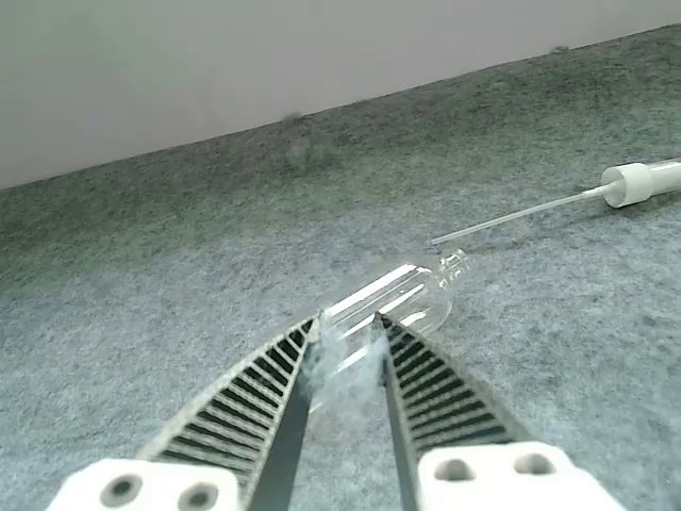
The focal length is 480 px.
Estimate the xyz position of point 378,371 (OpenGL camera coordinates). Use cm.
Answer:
(0.9, -2.9, -12.1)

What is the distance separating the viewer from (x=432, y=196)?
329mm

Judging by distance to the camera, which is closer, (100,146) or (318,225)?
(318,225)

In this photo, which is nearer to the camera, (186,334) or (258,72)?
(186,334)

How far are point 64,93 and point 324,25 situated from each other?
238 millimetres

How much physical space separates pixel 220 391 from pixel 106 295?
0.265 m

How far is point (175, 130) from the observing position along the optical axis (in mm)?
458

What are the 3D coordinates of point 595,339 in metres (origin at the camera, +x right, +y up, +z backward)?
(0.119, -0.039, -0.226)

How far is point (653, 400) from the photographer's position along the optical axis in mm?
200

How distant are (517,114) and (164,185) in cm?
29.9

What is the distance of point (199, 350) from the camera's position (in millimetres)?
274

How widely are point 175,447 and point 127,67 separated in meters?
0.416

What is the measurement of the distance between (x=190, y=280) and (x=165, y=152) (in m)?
0.195

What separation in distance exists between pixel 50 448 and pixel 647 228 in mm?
341

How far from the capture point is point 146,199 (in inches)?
16.12

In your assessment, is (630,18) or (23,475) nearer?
(23,475)

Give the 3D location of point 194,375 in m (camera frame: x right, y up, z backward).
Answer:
(-0.080, -0.065, -0.263)

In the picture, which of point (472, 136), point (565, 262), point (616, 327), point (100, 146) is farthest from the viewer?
point (100, 146)

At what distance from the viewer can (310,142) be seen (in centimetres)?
41.8

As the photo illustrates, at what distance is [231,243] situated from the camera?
1.118ft

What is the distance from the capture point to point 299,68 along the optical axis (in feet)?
1.405

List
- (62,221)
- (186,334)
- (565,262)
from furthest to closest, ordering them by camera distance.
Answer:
1. (62,221)
2. (186,334)
3. (565,262)

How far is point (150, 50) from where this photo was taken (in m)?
0.410
